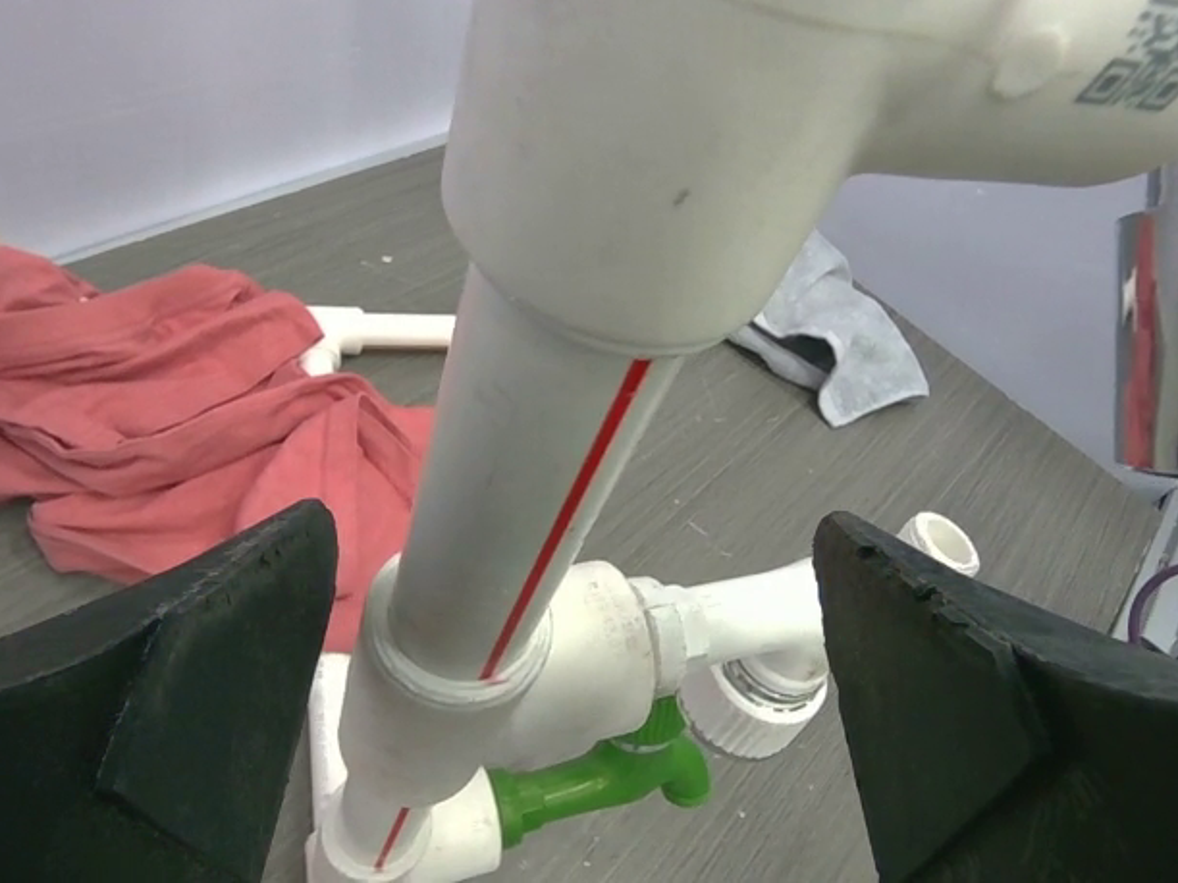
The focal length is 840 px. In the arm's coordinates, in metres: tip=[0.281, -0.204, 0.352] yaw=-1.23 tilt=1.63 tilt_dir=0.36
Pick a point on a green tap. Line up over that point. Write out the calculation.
Green tap: pixel (648, 758)
Spot straight below the gripper: (453, 831)
Error right in the image ≈ 0.067 m
Error up in the image ≈ 0.030 m
Image right, in the arm's axes = (cos(yaw), sin(yaw)) = (cos(-1.23), sin(-1.23)) = (0.334, -0.942)
Image up, in the arm's axes = (-sin(yaw), cos(yaw)) = (0.942, 0.334)
Move = error right × image right + error up × image up = 0.067 × (0.334, -0.942) + 0.030 × (0.942, 0.334) = (0.051, -0.053) m
Target = tip + move = (0.281, -0.204) + (0.051, -0.053) = (0.332, -0.257) m
Distance to move = √(0.051² + (-0.053)²) = 0.074 m
Lined up already (within 0.02 m)? 0.074 ≥ 0.02, so no
